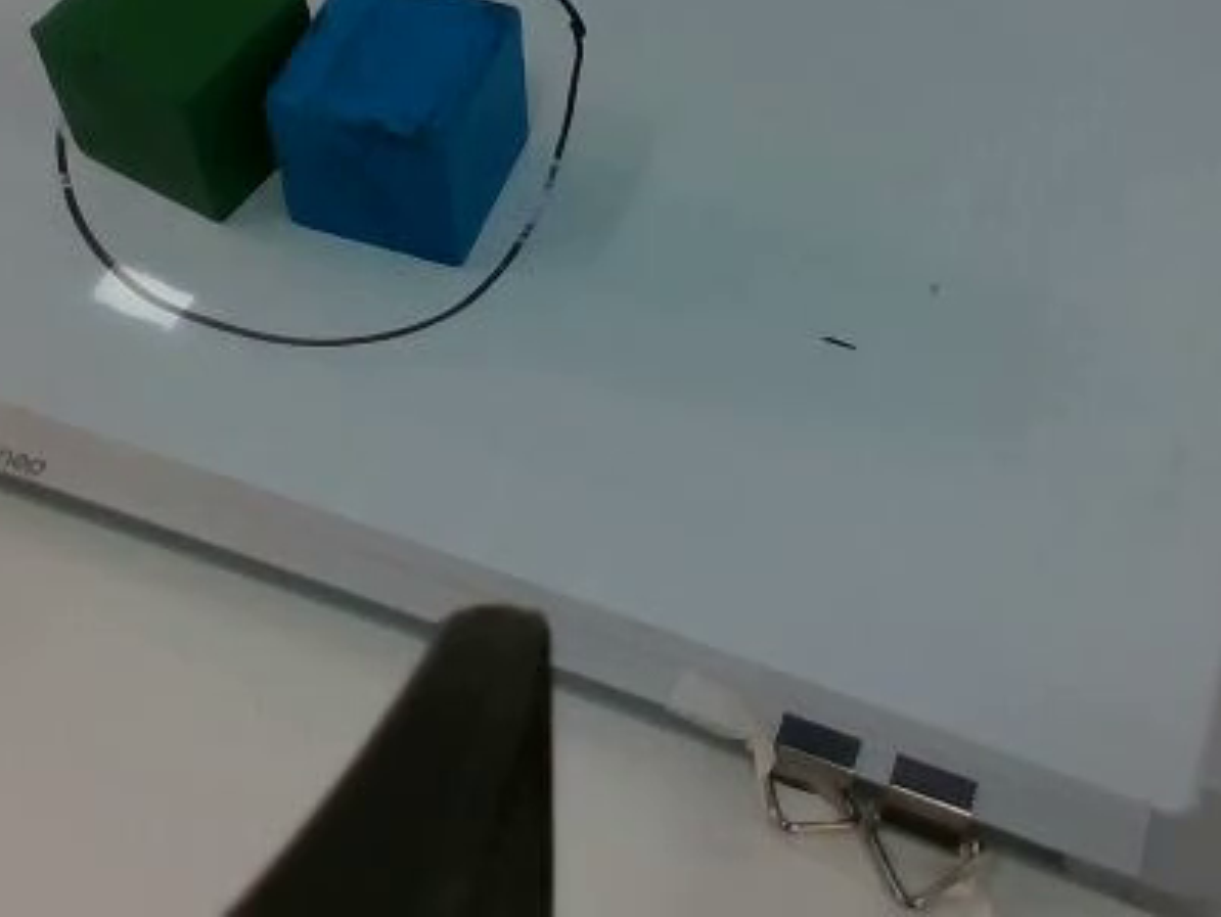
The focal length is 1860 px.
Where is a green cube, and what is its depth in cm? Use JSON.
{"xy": [176, 35], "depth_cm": 46.9}
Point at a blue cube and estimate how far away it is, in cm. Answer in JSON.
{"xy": [400, 96], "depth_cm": 45.1}
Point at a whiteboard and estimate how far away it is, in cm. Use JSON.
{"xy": [869, 378], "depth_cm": 46.1}
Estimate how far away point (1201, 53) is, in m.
0.535
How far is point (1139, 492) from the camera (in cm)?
44.0
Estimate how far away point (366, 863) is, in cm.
8.5
